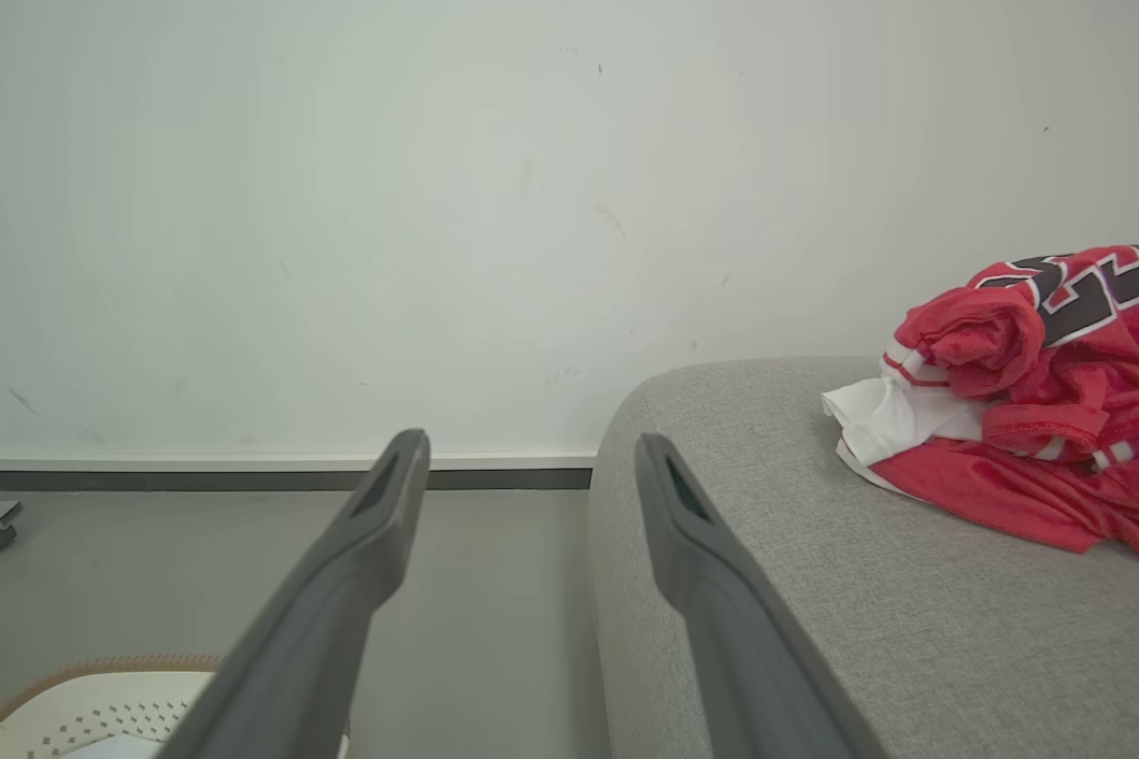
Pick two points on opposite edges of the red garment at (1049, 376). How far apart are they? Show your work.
Real span ≈ 14.3 cm
Edge pixels: (1049, 257), (1049, 543)
Span in pixels = 543 − 257 = 286 px
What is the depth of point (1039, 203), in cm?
64.1
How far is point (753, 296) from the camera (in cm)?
71.2
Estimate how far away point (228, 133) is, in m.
0.61
